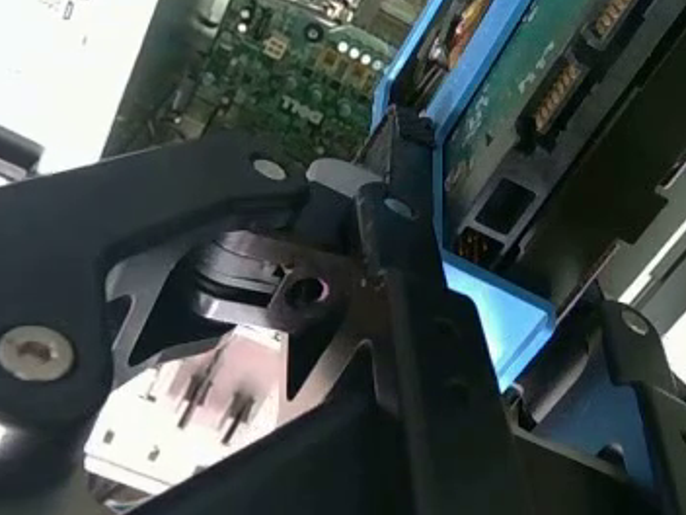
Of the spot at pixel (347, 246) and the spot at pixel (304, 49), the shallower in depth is the spot at pixel (347, 246).
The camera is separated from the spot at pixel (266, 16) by 0.439 meters.
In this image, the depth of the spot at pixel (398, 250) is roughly 0.105 meters.
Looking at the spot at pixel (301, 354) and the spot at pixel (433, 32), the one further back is the spot at pixel (433, 32).
